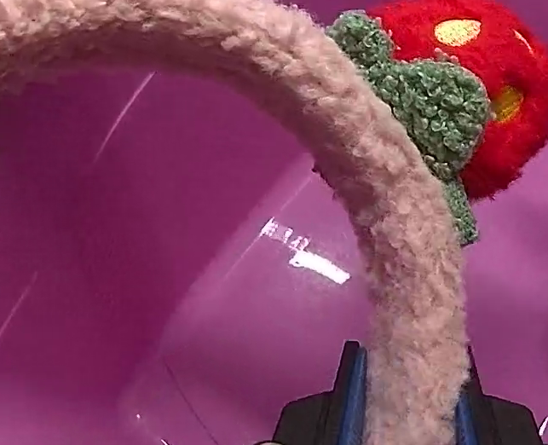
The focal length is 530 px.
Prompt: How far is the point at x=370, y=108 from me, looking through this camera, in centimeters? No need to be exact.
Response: about 9 cm

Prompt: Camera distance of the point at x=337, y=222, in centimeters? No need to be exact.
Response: about 29 cm

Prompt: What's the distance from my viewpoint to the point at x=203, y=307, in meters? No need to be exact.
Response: about 0.27 m

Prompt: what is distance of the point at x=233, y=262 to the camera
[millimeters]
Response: about 280 mm

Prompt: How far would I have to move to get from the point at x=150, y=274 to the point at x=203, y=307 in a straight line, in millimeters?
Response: about 54 mm

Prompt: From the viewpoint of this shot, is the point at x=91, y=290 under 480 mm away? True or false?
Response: true

